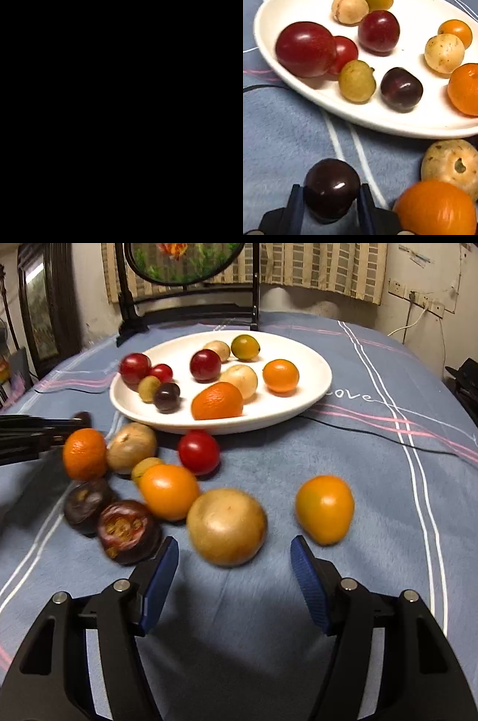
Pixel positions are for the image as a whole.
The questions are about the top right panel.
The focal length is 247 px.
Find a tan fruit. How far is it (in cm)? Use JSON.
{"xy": [454, 163], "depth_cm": 12.9}
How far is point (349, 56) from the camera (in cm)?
17.9
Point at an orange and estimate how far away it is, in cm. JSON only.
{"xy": [474, 89], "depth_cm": 16.1}
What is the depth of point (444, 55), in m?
0.19
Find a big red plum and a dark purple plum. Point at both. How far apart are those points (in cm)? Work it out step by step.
Big red plum: at (305, 49), depth ≈ 14.9 cm
Dark purple plum: at (331, 190), depth ≈ 10.7 cm
Gap across the image ≈ 7.8 cm
Depth gap = 14.9 - 10.7 = 4.2 cm
Distance = sqrt(gap across the image^2 + depth gap^2) = sqrt(7.8^2 + 4.2^2) = 8.9 cm
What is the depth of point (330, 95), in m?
0.18
